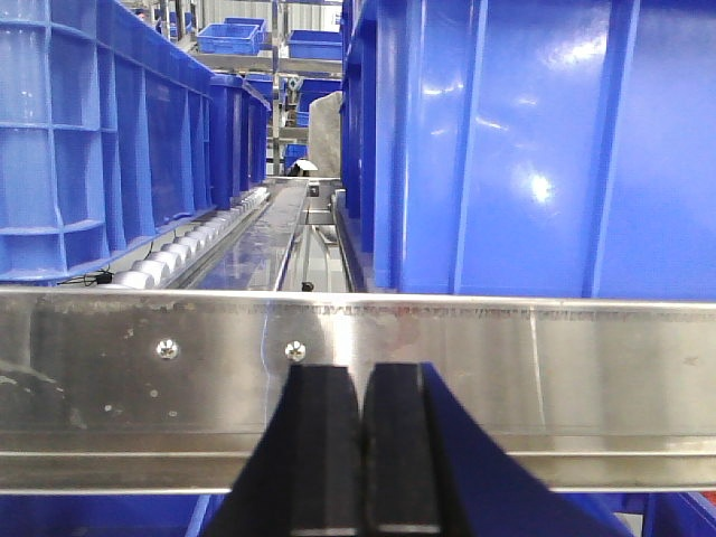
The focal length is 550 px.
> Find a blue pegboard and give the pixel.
I can't answer that: there isn't a blue pegboard in the photo.
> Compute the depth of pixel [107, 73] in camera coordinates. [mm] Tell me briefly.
That's 344 millimeters.
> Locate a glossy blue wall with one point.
[538, 144]
